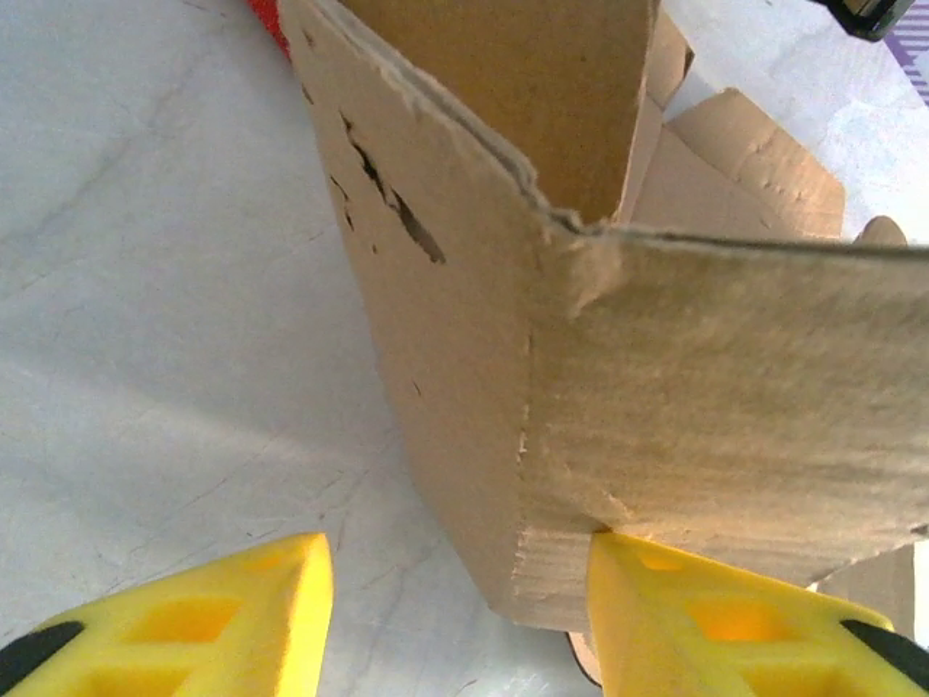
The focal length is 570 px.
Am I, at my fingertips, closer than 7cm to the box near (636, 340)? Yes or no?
yes
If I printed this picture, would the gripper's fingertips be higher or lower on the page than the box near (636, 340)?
lower
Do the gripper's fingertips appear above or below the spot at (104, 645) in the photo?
above
